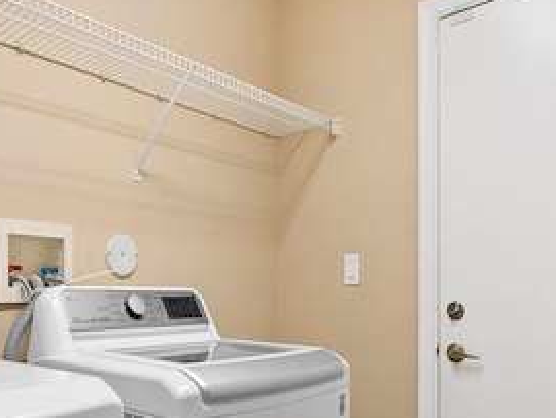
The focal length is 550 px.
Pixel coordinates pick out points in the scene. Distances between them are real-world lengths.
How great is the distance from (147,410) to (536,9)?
1.76 m

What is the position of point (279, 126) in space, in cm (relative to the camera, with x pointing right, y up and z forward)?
(-2, 34, 249)

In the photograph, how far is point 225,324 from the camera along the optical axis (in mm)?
2214

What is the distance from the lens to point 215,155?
228 centimetres

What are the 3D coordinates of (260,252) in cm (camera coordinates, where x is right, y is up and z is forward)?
(-9, -20, 245)

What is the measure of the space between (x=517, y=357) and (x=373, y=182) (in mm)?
821

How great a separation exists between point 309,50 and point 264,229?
2.62ft

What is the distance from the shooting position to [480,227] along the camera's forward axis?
1.99 meters

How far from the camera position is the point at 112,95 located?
6.19 feet

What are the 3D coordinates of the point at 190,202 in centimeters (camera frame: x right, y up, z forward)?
(-35, 1, 213)

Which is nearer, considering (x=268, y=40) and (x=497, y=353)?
(x=497, y=353)

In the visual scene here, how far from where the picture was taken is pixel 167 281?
6.52 feet

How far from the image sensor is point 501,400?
73.3 inches

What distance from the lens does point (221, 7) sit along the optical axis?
2386mm

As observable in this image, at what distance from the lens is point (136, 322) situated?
1.55 meters

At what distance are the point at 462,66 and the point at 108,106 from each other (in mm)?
1230

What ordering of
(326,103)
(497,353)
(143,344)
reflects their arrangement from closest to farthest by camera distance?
1. (143,344)
2. (497,353)
3. (326,103)

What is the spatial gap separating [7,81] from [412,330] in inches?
63.1

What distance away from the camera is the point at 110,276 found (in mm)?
1791

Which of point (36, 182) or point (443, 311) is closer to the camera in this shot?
point (36, 182)

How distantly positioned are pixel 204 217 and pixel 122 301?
697 mm

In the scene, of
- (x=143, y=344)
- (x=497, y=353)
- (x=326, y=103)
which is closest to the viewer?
(x=143, y=344)

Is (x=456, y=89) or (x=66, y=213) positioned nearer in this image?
(x=66, y=213)
